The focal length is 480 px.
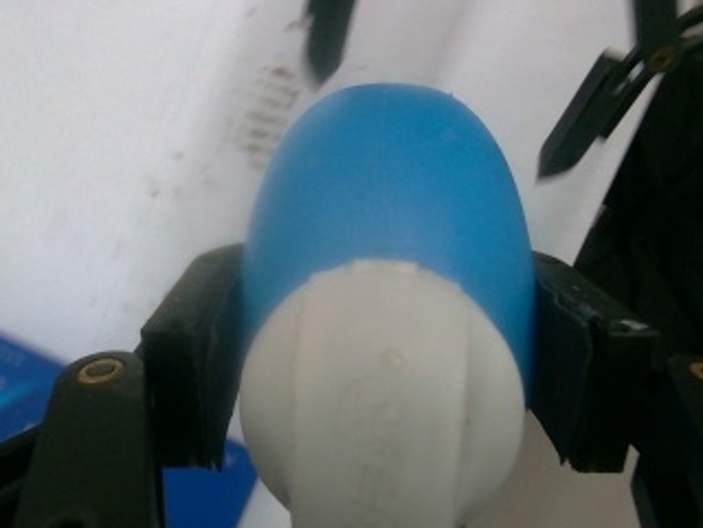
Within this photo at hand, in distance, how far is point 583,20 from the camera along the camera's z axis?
32.8 cm

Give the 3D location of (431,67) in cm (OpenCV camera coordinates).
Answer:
(5.5, -13.6, 33.2)

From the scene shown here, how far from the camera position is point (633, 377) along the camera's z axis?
76 millimetres

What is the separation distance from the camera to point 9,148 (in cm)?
34.1

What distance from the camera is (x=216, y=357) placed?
78 mm

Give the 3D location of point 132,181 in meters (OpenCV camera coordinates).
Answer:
(-0.160, -0.060, 0.341)

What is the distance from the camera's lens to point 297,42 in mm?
332

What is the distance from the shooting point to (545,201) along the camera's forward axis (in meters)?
0.339

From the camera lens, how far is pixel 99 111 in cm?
33.8

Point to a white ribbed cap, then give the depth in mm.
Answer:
[381, 397], 61 mm

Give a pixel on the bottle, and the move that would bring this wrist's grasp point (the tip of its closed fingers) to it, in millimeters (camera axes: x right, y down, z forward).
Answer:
[387,210], offset (2, -16, -37)

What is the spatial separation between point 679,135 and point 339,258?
1.568 ft

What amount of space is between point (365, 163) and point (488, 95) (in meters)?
0.285

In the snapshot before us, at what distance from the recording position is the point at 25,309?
0.350 m

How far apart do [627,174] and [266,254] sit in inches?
18.79

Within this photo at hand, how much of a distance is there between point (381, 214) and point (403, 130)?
2.0 centimetres

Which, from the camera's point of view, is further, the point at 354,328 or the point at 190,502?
the point at 190,502

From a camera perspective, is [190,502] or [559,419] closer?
[559,419]
